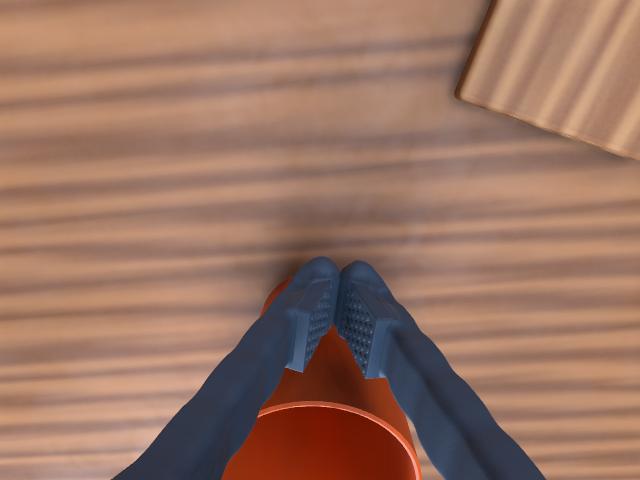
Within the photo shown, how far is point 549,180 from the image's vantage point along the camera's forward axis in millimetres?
254

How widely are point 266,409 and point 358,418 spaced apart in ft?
0.367

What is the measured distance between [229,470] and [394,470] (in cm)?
8.0

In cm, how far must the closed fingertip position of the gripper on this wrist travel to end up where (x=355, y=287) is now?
2.4

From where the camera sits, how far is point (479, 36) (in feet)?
0.715

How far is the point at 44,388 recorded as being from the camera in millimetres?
317

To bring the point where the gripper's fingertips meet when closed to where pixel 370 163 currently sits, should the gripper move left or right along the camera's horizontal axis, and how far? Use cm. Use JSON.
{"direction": "right", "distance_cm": 2.5}

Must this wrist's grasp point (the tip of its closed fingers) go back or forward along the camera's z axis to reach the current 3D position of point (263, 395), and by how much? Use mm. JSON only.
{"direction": "back", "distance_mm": 57}

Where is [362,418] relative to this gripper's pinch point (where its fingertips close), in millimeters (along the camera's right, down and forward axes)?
(19, 88, 70)

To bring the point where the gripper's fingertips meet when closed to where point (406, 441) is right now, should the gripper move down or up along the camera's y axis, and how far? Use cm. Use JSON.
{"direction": "down", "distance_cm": 5.9}

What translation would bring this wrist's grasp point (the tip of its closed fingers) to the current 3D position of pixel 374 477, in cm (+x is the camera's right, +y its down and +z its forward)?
(2.1, 10.1, 3.2)

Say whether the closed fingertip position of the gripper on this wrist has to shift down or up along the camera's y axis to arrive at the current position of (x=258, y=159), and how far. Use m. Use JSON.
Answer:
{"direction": "up", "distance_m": 0.073}

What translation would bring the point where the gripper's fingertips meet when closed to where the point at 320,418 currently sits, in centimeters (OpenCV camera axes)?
(-0.7, 9.4, 8.4)

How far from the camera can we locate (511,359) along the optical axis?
0.301m

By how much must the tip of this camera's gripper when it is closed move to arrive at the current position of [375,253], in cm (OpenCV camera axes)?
(3.1, -1.3, 9.8)

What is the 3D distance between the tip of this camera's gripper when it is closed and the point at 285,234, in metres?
0.102

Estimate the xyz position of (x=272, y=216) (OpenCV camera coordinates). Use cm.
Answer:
(-3.1, -1.6, 26.5)

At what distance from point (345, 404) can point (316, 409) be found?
122 millimetres

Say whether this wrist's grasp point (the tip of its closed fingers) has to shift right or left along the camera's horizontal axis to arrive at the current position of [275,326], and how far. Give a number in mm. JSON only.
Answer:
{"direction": "left", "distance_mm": 21}

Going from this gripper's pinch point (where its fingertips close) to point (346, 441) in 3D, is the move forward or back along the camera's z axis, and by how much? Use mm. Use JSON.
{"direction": "forward", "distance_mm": 63}
